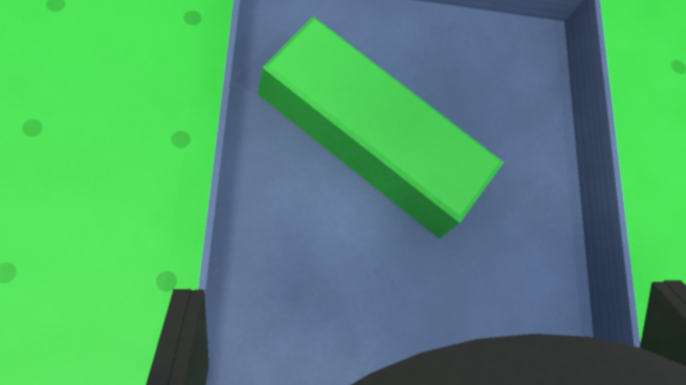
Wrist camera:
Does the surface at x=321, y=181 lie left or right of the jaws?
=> Left
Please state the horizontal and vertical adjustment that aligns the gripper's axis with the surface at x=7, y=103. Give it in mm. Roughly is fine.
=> Left: 122 mm, up: 3 mm
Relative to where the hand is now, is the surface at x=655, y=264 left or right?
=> Right
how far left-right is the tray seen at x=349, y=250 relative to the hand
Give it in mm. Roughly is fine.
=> Left: 5 mm
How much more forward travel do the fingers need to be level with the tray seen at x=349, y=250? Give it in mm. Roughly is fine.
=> Around 106 mm
